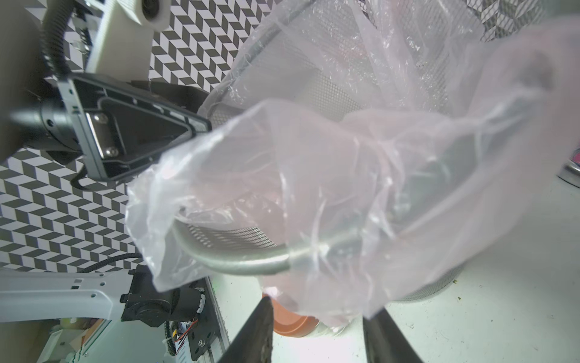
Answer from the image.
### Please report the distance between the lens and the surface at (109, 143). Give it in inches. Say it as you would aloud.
Six inches.

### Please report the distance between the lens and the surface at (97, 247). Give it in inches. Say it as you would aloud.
Twenty-two inches.

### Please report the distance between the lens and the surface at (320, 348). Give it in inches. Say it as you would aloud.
Eleven inches.

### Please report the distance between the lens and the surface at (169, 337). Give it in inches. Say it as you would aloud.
Seventeen inches.

